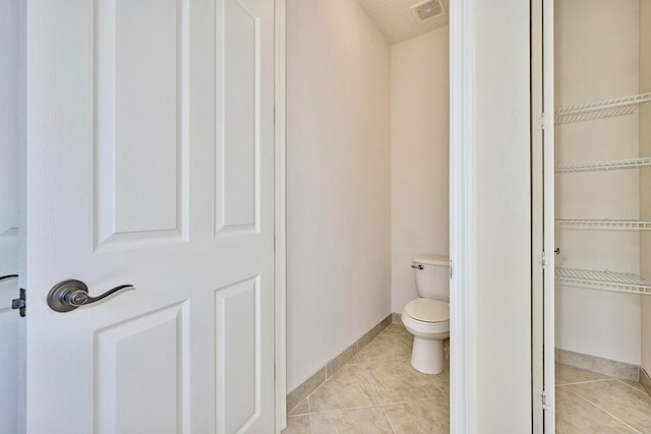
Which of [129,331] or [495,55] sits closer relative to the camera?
[129,331]

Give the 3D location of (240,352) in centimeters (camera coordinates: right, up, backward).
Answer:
(-35, -56, -114)

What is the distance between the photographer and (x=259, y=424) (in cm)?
123

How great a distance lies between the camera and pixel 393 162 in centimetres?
277

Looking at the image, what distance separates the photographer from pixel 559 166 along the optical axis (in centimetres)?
155

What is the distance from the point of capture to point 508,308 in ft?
3.47

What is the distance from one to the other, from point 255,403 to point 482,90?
1.60 metres

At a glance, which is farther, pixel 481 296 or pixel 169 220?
pixel 481 296

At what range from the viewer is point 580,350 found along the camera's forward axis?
1.83 metres

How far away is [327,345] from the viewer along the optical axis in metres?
1.85

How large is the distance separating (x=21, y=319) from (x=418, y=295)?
247 centimetres

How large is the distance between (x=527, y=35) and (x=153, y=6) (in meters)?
1.28

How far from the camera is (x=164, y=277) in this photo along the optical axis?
0.86 metres

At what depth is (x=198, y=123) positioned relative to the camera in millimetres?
962

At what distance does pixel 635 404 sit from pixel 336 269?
178 cm

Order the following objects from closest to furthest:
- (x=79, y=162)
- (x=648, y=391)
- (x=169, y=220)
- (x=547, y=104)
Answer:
(x=79, y=162) < (x=169, y=220) < (x=547, y=104) < (x=648, y=391)

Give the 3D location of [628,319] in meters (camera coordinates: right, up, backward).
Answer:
(1.85, -0.63, -1.70)

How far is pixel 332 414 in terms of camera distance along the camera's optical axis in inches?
59.7

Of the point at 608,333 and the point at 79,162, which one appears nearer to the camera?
the point at 79,162

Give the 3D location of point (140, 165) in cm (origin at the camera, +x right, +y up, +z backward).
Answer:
(-53, 15, -80)

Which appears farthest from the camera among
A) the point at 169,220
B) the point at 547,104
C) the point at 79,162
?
the point at 547,104

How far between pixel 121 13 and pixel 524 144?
135 centimetres

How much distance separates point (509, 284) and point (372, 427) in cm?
101
